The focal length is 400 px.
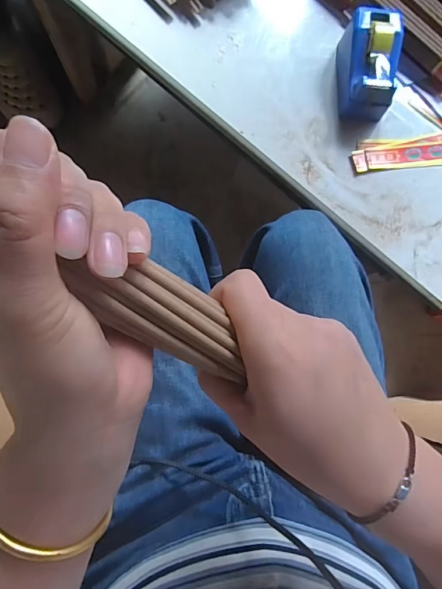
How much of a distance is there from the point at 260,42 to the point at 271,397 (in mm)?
442

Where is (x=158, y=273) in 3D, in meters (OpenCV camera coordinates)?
(-0.026, -0.009, 0.165)

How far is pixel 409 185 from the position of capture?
0.45 m

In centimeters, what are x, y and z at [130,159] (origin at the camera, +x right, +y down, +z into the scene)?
(-19.8, -29.5, 88.5)

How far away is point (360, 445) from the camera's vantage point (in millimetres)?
176

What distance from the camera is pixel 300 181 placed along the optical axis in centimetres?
44.3

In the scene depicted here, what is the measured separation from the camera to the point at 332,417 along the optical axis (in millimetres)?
174

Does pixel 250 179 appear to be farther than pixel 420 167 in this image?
Yes

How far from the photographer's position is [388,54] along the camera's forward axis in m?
0.41

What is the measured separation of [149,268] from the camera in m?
0.16

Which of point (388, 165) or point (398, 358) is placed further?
point (398, 358)

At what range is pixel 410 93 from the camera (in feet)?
1.51

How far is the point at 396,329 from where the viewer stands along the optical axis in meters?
0.86

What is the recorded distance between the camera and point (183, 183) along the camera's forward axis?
0.87 metres

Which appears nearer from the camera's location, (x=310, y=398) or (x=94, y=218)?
(x=94, y=218)

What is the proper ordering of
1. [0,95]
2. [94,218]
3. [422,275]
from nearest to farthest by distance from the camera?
[94,218] < [422,275] < [0,95]

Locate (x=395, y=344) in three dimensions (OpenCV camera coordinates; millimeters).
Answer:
(375, 108, 857)

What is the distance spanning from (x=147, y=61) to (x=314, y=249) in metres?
0.29

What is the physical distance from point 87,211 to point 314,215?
33.1 cm

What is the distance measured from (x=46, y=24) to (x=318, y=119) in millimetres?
540

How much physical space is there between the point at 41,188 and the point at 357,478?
0.17m

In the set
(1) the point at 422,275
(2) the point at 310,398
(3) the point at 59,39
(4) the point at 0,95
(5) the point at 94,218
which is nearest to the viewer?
(5) the point at 94,218

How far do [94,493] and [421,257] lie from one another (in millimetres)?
401
